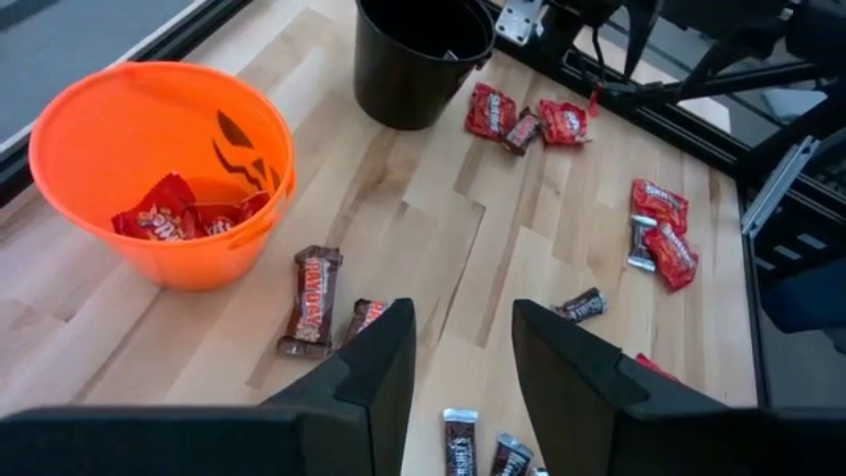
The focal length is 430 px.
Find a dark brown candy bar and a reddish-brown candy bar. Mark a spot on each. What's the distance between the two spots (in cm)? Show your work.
Dark brown candy bar: pixel (304, 341), depth ≈ 33.7 cm
Reddish-brown candy bar: pixel (160, 220), depth ≈ 34.0 cm
Difference across the image ≈ 15.1 cm
Depth difference = 34.0 − 33.7 = 0.3 cm
Distance = √(difference across the image² + depth difference²) = √(15.1² + 0.3²) = 15.1 cm
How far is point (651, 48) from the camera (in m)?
2.640
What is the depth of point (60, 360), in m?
0.295
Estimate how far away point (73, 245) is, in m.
0.331
